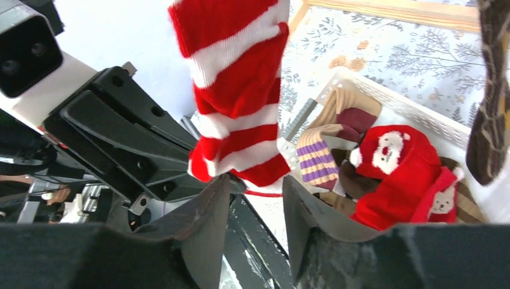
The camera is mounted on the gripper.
### Moving the red Santa sock located at [403, 168] which way, right or left, would make it less off-centre in the picture?
1: right 2: left
2: left

### Suppose a bug flipped the camera feed horizontally. Would the red Santa sock located at [403, 168] then show up to the right or left of the purple-striped sock located at [316, 159]?
1: left 2: right
1: left

